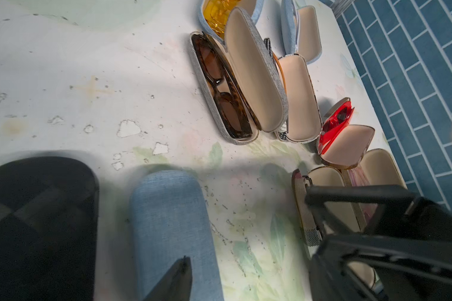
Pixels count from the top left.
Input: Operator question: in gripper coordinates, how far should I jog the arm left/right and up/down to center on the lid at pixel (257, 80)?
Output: right: 0.9 cm, up: 4.2 cm
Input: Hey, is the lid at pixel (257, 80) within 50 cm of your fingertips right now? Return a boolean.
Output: true
